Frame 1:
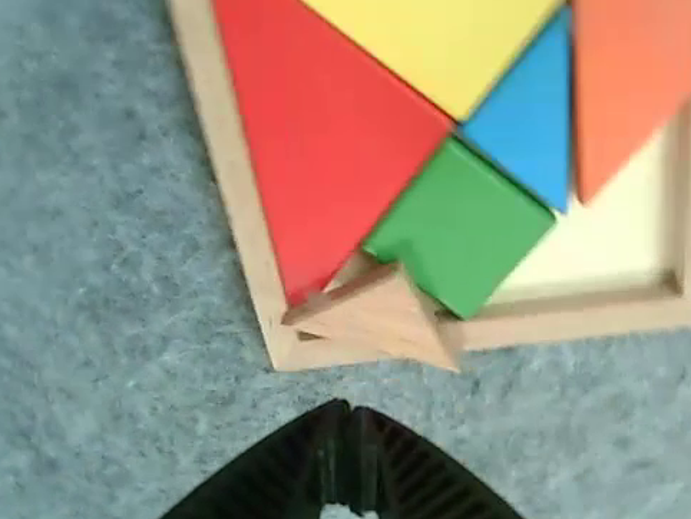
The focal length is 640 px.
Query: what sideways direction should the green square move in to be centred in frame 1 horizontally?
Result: left
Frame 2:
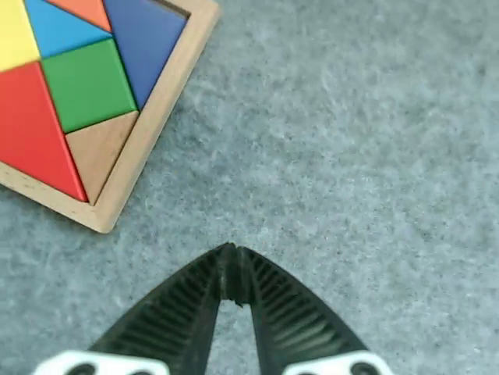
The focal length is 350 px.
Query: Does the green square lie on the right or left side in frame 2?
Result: left
